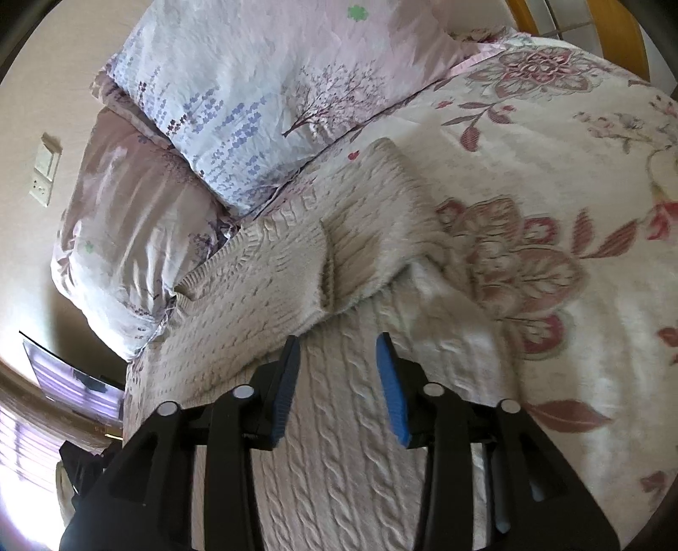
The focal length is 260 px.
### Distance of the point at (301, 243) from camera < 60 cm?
Yes

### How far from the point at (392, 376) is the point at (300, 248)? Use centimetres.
~16.0 cm

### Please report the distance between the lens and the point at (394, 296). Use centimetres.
~15.0 cm

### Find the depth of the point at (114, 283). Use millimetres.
~344 mm

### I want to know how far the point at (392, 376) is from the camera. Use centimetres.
~8.7 cm

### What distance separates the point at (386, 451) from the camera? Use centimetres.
~10.5 cm

